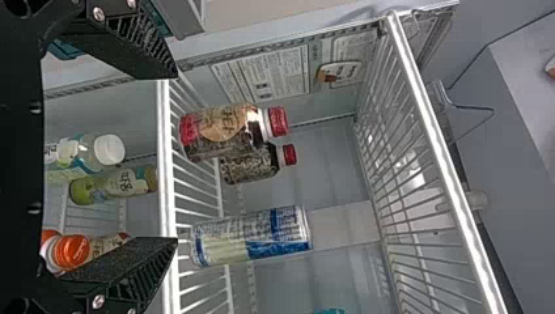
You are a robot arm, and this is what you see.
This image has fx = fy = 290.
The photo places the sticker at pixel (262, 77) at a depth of 44.9 cm.
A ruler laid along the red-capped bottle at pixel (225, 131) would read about 12.6 cm.
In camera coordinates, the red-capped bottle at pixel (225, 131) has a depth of 32.9 cm.
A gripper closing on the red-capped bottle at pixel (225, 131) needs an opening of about 5.9 cm.
